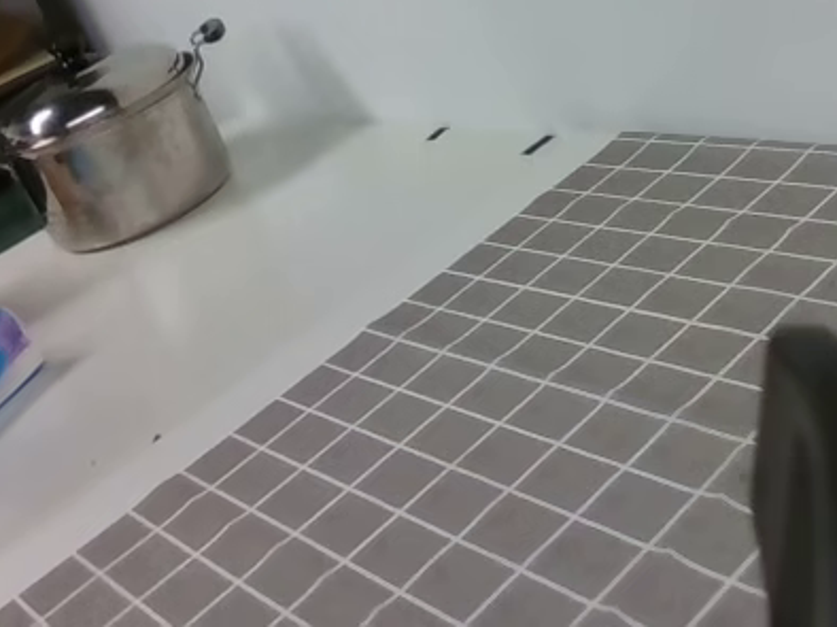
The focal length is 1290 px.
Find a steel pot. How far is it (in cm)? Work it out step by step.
Pixel: (122, 143)
Edges: (89, 67), (151, 230)
Size in pixels = sqrt((151 - 89)^2 + (230 - 67)^2) = 174 px
Actual size ≈ 17.7 cm
Distance from the camera = focal length * actual size / size in pixels = 1290 * 17.7 / 174 = 131.2 cm
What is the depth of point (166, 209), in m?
1.264
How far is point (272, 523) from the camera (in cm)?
70.1
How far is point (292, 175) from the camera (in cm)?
125.2
